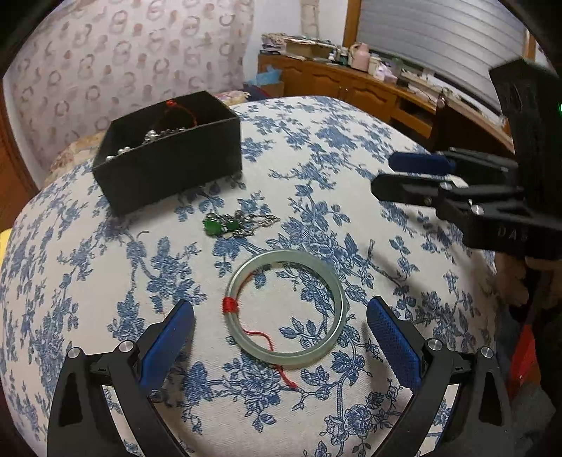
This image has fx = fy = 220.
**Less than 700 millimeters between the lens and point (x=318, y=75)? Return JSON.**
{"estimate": false}

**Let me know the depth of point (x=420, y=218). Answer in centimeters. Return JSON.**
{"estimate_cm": 18.1}

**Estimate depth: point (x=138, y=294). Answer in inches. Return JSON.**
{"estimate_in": 4.6}

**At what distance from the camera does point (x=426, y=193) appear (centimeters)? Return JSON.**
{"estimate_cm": 10.0}

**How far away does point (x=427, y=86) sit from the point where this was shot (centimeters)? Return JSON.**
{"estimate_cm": 96.5}

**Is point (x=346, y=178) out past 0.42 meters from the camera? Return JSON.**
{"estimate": false}

